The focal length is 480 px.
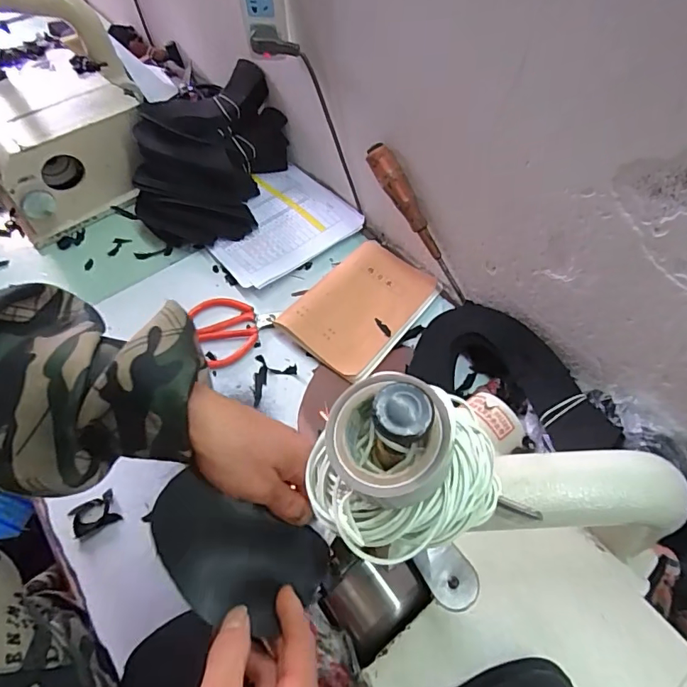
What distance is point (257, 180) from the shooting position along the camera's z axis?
0.79 meters

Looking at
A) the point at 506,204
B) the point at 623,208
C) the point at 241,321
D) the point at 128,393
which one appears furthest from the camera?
the point at 241,321

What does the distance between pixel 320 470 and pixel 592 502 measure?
0.16 m

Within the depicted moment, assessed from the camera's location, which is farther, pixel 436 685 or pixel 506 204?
pixel 506 204

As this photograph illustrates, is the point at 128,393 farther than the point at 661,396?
No

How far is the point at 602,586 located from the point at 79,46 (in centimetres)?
102.8

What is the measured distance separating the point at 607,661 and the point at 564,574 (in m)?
0.05

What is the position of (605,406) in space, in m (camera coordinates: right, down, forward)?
(0.275, 0.064, 0.495)

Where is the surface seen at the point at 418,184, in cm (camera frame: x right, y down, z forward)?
(9.9, -21.1, 61.0)

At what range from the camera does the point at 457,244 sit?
608 mm

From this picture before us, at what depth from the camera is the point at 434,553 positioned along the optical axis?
1.177ft

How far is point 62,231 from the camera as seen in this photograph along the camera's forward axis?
29.66 inches

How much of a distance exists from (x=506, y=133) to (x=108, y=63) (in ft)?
2.25

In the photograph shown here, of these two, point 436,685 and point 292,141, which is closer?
point 436,685

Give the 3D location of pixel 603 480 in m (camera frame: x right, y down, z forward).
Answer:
(0.149, 0.077, 0.273)

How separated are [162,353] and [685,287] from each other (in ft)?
1.33

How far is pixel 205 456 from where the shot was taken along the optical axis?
316mm

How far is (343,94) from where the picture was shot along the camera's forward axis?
1.963 feet

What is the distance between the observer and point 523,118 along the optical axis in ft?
1.36

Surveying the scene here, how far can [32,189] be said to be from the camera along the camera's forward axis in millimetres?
684

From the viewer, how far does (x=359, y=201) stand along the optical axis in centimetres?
72.4

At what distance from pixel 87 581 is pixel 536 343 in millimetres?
521

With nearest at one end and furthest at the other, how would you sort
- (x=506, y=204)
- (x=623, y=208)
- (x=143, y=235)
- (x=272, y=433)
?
(x=272, y=433), (x=623, y=208), (x=506, y=204), (x=143, y=235)
